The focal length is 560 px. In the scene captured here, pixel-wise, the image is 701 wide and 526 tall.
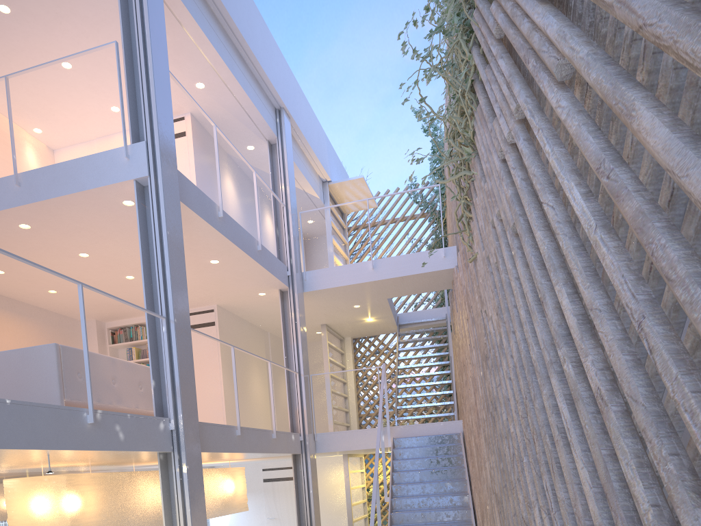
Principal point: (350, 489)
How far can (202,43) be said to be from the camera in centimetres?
344

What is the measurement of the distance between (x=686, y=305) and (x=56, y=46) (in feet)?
14.2

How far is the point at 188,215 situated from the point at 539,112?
256cm

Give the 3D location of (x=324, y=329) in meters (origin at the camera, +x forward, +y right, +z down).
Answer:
(5.71, -0.26, -1.62)

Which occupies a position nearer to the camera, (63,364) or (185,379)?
(63,364)

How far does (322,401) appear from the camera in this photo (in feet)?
21.3

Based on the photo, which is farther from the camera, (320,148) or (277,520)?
(277,520)

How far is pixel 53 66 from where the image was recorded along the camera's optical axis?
11.6ft

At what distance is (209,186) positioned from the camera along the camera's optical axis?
4294mm

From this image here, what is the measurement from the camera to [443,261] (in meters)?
4.34

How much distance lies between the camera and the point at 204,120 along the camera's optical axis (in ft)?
13.7

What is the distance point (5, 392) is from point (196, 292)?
7.21 feet

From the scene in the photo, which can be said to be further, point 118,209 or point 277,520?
point 277,520

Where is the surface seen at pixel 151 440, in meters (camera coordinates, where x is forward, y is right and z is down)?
(2.60, -0.92, -0.23)

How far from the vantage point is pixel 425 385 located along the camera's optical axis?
525 cm

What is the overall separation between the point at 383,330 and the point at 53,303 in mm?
3215

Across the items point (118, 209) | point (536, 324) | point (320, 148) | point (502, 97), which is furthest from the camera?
point (320, 148)

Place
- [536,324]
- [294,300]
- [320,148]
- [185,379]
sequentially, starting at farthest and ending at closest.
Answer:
[320,148] → [294,300] → [185,379] → [536,324]

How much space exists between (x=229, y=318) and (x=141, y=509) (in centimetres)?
209

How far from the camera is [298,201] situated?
554 cm

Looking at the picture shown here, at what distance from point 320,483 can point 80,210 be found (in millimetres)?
3971

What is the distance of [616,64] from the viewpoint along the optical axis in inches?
26.6

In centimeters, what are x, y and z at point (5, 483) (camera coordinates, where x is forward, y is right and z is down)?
(326, -199, -3)
